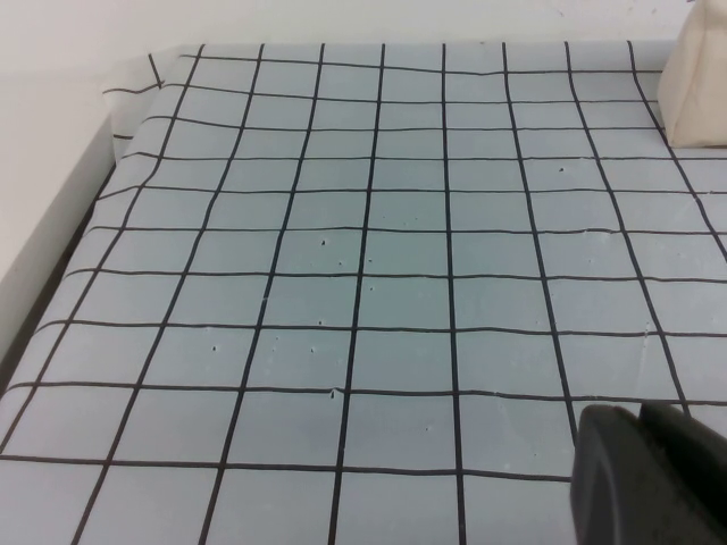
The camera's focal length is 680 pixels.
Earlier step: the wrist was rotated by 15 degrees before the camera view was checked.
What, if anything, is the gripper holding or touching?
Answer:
Nothing that can be seen.
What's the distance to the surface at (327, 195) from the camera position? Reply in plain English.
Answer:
Approximately 549 millimetres.
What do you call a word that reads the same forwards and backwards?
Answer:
It is called a palindrome.
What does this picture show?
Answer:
It shows a pale surface marked with a grid of black lines, with a beige object at the upper right and a dark shape at the lower right.
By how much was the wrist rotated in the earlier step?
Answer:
The wrist was rotated by 15 degrees.
